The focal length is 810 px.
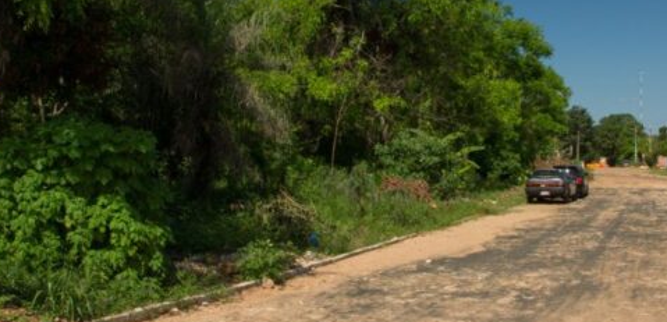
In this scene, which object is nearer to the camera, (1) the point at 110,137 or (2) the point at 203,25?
(1) the point at 110,137

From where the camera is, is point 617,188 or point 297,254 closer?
point 297,254

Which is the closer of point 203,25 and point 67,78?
point 67,78

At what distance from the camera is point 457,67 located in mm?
33125

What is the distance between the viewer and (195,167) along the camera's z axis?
1807 cm

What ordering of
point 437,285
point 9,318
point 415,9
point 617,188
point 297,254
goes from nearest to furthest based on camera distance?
point 9,318
point 437,285
point 297,254
point 415,9
point 617,188

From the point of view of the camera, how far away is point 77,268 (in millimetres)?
10121

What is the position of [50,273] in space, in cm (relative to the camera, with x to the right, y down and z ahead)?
(-327, 130, 976)

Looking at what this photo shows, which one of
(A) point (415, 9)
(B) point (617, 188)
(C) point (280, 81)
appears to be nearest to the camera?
(C) point (280, 81)

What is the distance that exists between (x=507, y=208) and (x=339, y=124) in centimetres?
793

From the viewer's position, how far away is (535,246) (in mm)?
17826

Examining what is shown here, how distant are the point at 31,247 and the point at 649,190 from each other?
144ft

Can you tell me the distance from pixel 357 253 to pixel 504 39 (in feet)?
109

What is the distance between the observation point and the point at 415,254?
54.4 feet

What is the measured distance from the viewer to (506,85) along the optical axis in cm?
3993

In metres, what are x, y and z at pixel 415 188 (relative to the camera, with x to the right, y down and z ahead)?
(2.78, 0.93, 27.31)

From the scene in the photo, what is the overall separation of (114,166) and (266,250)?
125 inches

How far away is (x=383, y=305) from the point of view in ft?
34.7

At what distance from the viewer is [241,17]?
72.8ft

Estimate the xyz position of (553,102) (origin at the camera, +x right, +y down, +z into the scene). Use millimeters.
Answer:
(14672, -3891, 53258)

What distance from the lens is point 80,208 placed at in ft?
33.2

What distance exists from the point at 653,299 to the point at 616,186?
151 feet

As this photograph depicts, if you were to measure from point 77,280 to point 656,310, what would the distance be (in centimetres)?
701
